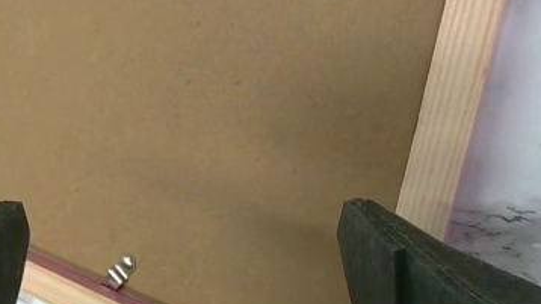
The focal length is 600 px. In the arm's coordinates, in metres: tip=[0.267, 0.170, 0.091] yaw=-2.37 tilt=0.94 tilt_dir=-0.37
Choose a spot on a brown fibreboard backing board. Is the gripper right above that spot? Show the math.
Brown fibreboard backing board: pixel (133, 3)
Where the gripper would land: (282, 183)
Error right in the image ≈ -0.060 m
Error up in the image ≈ 0.067 m
Image right, in the arm's axes = (cos(yaw), sin(yaw)) = (cos(-2.37), sin(-2.37)) = (-0.717, -0.697)
Image up, in the arm's axes = (-sin(yaw), cos(yaw)) = (0.697, -0.717)
Move = error right × image right + error up × image up = -0.060 × (-0.717, -0.697) + 0.067 × (0.697, -0.717) = (0.090, -0.006) m
Goal = tip + move = (0.267, 0.170) + (0.090, -0.006) = (0.357, 0.164) m
Distance to move = √(0.090² + (-0.006)²) = 0.090 m
Lined up (within 0.02 m)? 0.090 ≥ 0.02, so no
